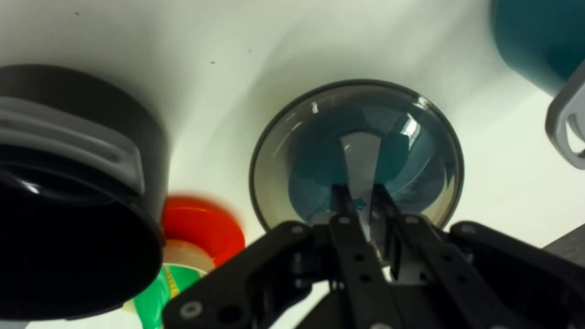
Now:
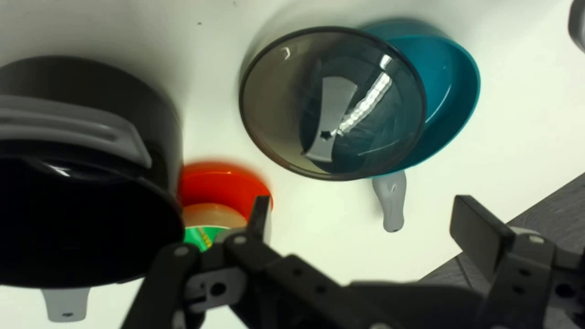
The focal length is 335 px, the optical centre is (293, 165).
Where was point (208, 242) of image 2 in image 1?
[170, 282]
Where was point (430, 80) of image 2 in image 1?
hidden
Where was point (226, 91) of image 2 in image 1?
[222, 129]
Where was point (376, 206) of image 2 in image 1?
hidden
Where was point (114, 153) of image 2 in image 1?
[111, 175]
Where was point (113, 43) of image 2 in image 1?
[121, 65]
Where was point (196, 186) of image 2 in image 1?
[168, 219]
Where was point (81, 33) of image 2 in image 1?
[90, 50]
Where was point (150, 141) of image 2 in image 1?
[145, 167]
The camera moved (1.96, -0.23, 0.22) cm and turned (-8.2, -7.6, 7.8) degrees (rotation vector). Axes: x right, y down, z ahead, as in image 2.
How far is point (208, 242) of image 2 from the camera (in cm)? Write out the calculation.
In image 1: (170, 282)
Lens distortion: small
With the camera's turn undone = (170, 282) rotated by (8.2, 7.6, -7.8) degrees = (234, 239)
Disparity in x = 234 − 208 = 26 px
Pixels from centre = 234 − 293 = -59 px
Depth = (focal length × move right − pixels from centre × move ahead) / disparity = (335 × 1.96 − (-59) × 0.22) / 26 = (656.6 − (-12.98)) / 26 = 669.58 / 26 = 25.8 cm
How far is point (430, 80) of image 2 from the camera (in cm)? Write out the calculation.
In image 1: hidden, so can't triangulate
Depth by eye ≈ 21.8 cm
